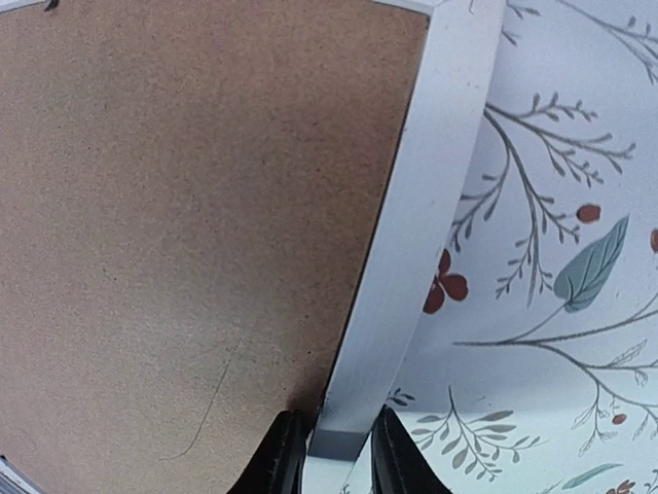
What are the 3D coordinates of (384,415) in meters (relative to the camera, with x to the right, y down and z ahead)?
(0.015, 0.047, 0.089)

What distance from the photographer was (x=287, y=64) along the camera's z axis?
0.259 feet

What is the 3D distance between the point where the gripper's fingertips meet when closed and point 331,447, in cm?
1.1

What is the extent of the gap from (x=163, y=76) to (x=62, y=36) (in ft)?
0.171

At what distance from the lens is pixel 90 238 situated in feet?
0.309

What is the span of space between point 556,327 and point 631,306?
3.0 centimetres

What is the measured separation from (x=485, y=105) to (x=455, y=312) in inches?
2.16

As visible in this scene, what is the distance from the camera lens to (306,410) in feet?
0.331

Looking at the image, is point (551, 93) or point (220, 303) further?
point (220, 303)

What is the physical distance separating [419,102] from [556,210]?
0.046 metres

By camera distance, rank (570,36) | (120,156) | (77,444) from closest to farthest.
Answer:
(570,36), (120,156), (77,444)

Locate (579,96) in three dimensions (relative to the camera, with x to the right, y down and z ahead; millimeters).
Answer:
(66, -40, 71)

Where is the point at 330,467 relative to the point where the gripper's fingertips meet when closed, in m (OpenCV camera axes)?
(-0.002, 0.021, 0.006)

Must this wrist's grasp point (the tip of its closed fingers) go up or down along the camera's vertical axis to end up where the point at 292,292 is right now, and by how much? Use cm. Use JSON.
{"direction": "up", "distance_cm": 4.0}

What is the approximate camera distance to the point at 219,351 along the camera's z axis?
99 millimetres

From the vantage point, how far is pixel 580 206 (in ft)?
0.258

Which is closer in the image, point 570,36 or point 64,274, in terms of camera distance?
point 570,36

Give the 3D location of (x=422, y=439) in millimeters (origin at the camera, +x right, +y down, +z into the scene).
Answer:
(31, 66, 103)

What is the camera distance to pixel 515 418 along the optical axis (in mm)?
97

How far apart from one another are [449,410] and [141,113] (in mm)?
128

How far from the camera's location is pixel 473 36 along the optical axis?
7.1 centimetres

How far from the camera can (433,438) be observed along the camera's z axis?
0.337 ft

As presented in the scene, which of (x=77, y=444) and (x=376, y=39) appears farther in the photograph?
(x=77, y=444)

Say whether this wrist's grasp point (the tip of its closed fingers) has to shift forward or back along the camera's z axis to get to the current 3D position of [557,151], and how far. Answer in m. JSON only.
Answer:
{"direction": "back", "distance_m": 0.017}

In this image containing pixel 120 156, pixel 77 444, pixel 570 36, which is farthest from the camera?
pixel 77 444

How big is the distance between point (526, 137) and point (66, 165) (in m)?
0.136

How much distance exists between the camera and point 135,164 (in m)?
0.088
